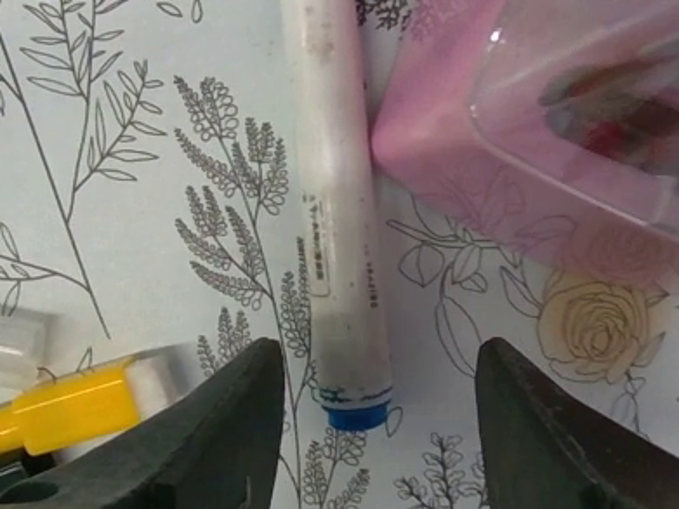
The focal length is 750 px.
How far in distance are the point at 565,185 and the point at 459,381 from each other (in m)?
0.079

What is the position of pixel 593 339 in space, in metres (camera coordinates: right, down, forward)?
(0.057, 0.019, 0.167)

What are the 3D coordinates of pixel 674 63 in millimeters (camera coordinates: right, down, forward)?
(37, -21, 80)

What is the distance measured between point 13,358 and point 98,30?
0.069 metres

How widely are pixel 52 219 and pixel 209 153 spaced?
0.036 meters

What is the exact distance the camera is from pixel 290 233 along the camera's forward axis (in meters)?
0.162

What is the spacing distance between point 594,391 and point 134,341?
4.06 inches

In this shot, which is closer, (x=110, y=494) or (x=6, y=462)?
(x=110, y=494)

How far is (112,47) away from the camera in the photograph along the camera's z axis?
0.157 m

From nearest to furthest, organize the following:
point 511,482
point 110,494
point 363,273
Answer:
point 110,494, point 511,482, point 363,273

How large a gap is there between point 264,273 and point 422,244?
35mm

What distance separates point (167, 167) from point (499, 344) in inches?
3.06

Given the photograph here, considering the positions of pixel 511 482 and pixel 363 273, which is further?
pixel 363 273

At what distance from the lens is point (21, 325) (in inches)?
6.24

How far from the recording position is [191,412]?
4.06 inches

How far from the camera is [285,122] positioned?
0.159 metres

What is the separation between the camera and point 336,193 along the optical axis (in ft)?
0.490

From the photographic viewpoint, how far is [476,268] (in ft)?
0.538

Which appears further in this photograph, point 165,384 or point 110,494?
point 165,384

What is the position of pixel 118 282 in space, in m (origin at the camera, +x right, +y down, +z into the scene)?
(-0.047, 0.006, 0.163)

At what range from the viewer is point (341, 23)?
0.146 meters

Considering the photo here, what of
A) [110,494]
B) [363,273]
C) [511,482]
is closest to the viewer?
[110,494]

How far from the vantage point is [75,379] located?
15.7 cm
